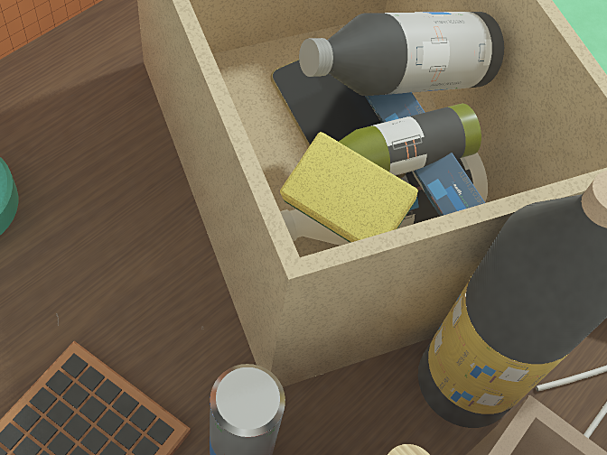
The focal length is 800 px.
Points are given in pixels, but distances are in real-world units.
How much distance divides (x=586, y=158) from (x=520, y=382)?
195 millimetres

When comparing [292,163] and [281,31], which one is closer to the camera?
[292,163]

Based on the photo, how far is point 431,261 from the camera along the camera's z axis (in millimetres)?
577

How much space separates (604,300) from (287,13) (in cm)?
51.4

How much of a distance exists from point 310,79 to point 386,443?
1.082 ft

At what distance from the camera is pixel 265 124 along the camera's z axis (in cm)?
84.6

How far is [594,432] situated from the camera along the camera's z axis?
71.3cm

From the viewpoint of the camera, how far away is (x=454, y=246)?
0.57 m

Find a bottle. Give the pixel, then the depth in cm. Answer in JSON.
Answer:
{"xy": [408, 52], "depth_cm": 65.1}

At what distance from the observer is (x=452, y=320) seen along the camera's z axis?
62.0cm

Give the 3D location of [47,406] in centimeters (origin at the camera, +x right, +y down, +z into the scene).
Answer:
(-21.3, 14.9, 65.5)

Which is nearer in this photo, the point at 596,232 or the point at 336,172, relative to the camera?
the point at 596,232

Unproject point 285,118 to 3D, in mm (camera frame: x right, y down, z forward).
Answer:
(-19, -116, 852)

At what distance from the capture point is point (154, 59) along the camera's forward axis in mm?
799

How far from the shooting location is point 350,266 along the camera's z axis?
53.0 cm

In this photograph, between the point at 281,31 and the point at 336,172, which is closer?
the point at 336,172

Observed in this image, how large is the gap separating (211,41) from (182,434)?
432 millimetres

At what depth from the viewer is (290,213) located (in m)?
0.73
